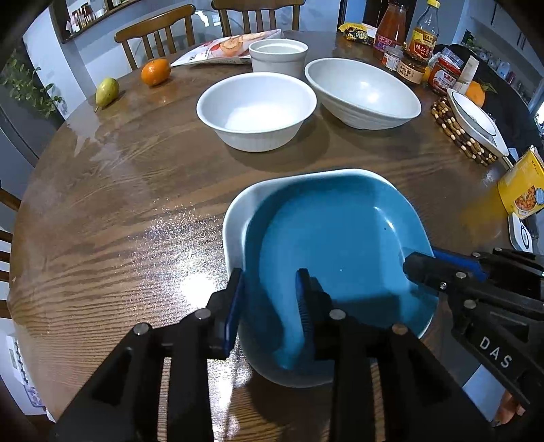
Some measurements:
Camera-wise, the blue plate seen at column 340, row 258 or the round bowls seen at column 254, row 109, which is closer?
=> blue plate
What depth does the camera see the white plate seen at column 234, row 217 at in cm? Roughly is fine. Just the number.
=> 14
How far do you reckon the point at column 268, row 371 is from the point at column 164, row 331 in cm? Roughly is fine. Just the number.
=> 7
Please compare the point at column 152, row 217 and the point at column 345, row 257 and say which is nearer to the camera.
=> point at column 345, row 257
What is the distance between the camera and the point at column 268, row 371 in cm? Roughly is fine. Just the number.
=> 10
What distance is the point at column 260, row 220 from the camera at in cm? Roughly is fine. Just the number.
=> 14
